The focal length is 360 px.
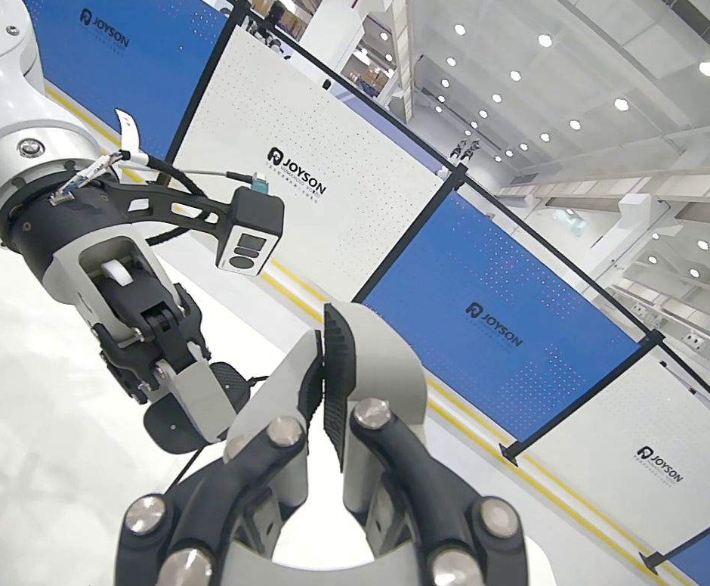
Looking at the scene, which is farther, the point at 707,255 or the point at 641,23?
the point at 707,255

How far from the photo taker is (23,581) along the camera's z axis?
0.208 m

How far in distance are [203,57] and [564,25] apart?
454.8 cm

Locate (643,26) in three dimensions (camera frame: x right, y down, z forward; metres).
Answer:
(2.899, -2.670, 3.674)

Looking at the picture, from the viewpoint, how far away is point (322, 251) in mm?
1822

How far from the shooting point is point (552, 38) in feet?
15.090

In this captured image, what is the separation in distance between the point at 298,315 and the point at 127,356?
1785 mm

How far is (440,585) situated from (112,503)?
0.333 meters

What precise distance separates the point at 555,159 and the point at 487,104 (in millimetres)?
1548

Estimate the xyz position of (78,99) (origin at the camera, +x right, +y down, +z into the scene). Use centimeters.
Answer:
(-144.2, -100.3, 183.7)

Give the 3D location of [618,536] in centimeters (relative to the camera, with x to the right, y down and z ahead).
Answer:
(162.0, 149.9, 219.2)

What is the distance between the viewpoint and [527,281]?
1.642 meters

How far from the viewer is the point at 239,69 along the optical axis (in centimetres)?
163.6

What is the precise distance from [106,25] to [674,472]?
372.0 cm

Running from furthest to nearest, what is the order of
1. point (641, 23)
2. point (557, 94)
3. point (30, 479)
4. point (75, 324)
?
point (557, 94) > point (641, 23) > point (75, 324) > point (30, 479)

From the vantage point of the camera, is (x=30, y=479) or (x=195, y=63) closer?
(x=30, y=479)

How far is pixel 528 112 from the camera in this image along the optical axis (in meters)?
6.219

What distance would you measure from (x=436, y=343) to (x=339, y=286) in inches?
21.74

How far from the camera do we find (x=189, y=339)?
18.2cm

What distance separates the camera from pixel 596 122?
537.0 cm

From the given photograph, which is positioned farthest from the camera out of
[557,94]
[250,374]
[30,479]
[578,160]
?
[578,160]

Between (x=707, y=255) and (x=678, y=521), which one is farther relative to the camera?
(x=707, y=255)

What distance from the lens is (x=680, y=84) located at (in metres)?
3.872
